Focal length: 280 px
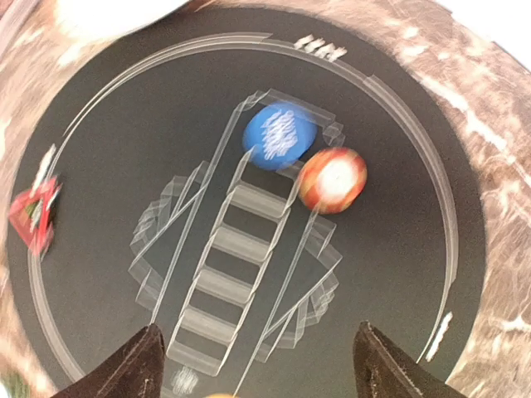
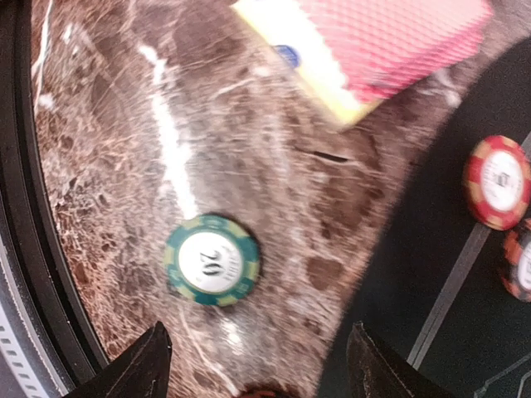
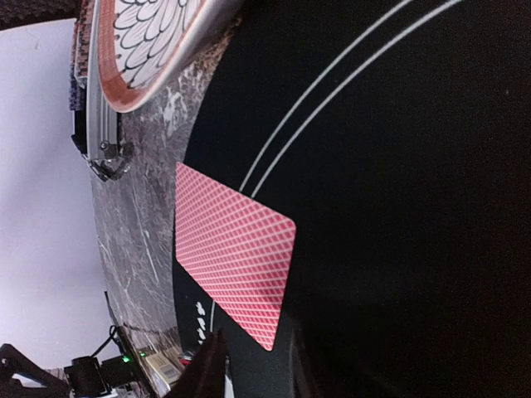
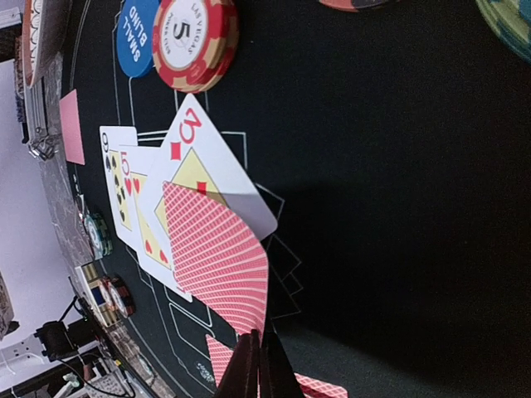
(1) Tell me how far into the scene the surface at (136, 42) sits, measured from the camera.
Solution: 11.6 cm
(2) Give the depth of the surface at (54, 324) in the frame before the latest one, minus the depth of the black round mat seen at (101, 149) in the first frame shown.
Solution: 32.2 cm
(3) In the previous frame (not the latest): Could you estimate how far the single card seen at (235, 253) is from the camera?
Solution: 11.8 cm
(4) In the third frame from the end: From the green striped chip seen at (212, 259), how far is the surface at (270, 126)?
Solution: 6.0 cm
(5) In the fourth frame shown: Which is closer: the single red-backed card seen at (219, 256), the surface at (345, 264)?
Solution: the surface at (345, 264)
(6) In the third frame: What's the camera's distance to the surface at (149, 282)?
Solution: 24.5 cm
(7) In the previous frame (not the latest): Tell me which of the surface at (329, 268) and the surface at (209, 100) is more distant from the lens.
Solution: the surface at (209, 100)
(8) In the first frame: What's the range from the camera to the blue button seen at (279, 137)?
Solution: 21.9 cm
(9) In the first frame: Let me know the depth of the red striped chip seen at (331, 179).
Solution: 20.6 cm
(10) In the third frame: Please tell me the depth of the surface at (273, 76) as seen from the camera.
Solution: 8.8 cm
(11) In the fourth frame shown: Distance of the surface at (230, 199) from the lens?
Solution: 10.6 cm
